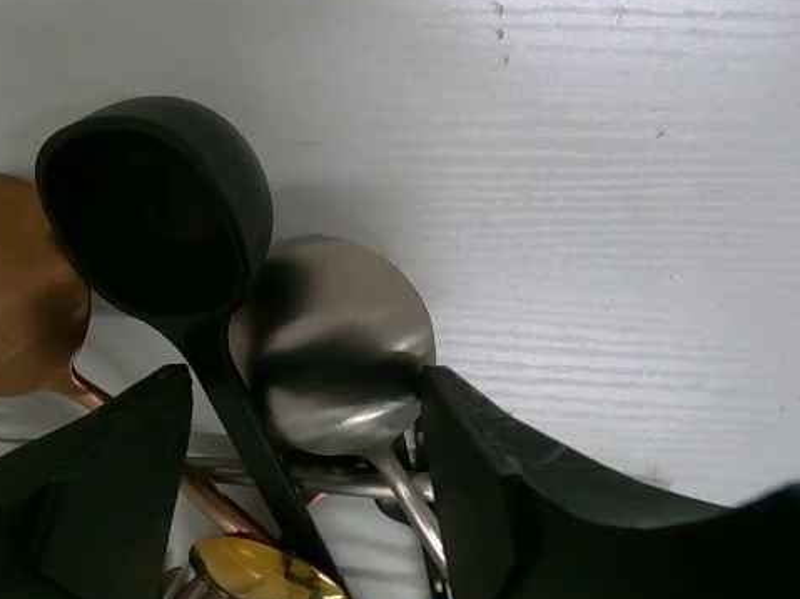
With scissors working down from the picture's top, which of the silver spoon @ (331, 332) or the black spoon @ (152, 189) do they reach first?

The black spoon.

If the wrist camera were aimed at the silver spoon @ (331, 332), which way should it pan to aim at the black spoon @ (152, 189), left or right?

Left.

A card covers exactly one half of the image, right or left. Which half must it be if the copper spoon @ (5, 306) is showing?

Right.

If the black spoon @ (152, 189) is the target, which direction of camera turn would worsen the aim, right or left?

Right.

